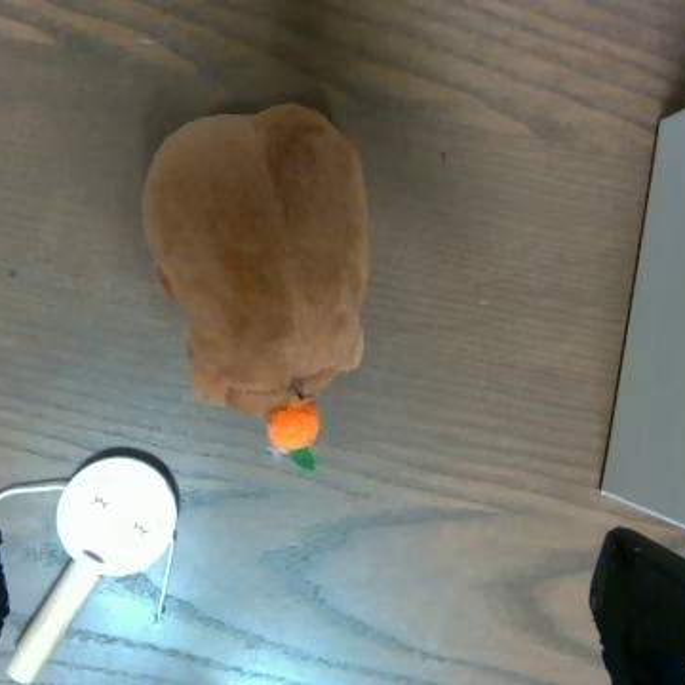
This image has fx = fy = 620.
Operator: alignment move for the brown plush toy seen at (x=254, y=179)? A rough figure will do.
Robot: left: 1 centimetre; up: 3 centimetres
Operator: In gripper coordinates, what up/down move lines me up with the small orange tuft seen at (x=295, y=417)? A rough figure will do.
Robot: down: 6 centimetres
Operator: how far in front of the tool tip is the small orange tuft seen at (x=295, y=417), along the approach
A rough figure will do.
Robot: approx. 13 centimetres
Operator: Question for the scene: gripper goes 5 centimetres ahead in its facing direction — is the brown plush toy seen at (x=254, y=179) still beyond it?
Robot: yes
